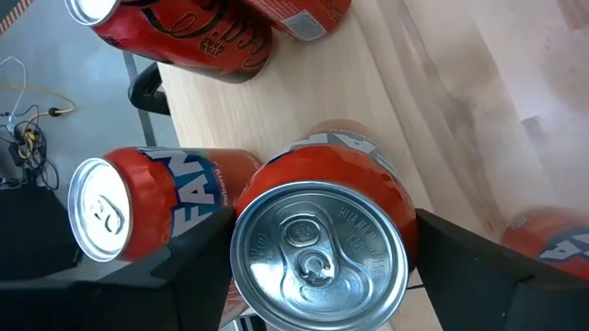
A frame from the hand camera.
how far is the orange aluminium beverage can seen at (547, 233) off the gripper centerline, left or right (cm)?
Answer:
right 12.0
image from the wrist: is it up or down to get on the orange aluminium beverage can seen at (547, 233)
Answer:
down
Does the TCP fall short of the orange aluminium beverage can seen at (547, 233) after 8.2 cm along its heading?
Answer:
No
